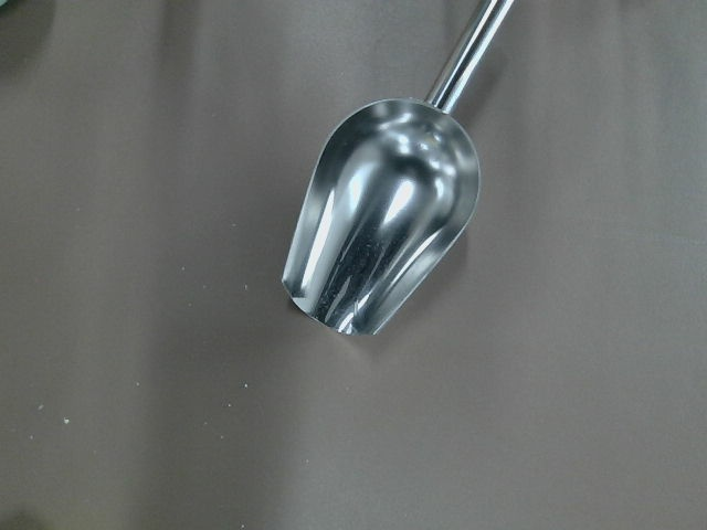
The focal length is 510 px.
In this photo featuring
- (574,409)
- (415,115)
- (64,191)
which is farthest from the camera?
(64,191)

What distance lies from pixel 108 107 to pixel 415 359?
0.872 ft

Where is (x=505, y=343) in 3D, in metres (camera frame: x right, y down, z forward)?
(0.096, 0.051, 0.325)

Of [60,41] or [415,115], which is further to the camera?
[60,41]

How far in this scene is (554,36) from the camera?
0.345 meters

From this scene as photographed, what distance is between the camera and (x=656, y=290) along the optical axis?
326 millimetres

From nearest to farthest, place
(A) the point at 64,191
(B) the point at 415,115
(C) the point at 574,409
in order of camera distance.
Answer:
(B) the point at 415,115, (C) the point at 574,409, (A) the point at 64,191

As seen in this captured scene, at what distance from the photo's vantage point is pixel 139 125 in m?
0.345

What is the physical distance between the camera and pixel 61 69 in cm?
35.0

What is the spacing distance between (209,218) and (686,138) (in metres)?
0.319

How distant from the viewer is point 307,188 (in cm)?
33.8

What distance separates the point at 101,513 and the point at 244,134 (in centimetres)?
26.0

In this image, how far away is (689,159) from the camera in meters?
0.334

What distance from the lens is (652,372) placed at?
32.1 centimetres

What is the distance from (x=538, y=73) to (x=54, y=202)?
33.5cm

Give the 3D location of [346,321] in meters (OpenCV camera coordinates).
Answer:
(-0.005, 0.036, 0.317)

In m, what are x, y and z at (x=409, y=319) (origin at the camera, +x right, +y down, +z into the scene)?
(0.035, 0.036, 0.328)

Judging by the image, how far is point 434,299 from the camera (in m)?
0.329

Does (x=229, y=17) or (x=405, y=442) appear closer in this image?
(x=405, y=442)

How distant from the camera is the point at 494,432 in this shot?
1.048 feet

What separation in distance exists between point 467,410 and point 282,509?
131 millimetres

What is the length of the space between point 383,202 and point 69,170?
213 millimetres
